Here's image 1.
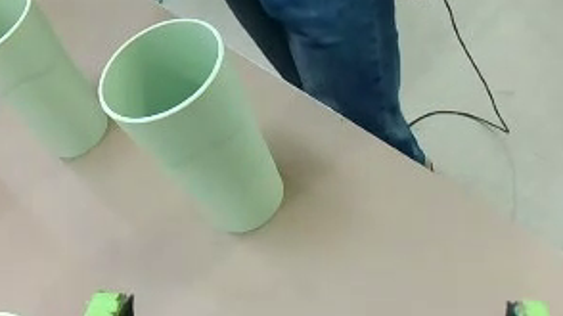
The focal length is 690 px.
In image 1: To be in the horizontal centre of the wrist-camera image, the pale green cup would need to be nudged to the right.
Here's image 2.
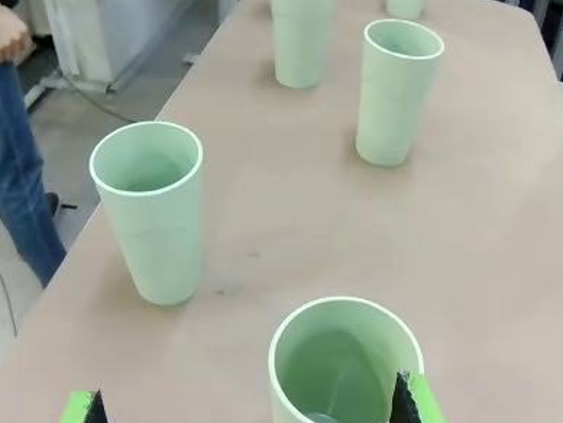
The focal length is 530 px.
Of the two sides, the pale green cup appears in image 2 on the left.
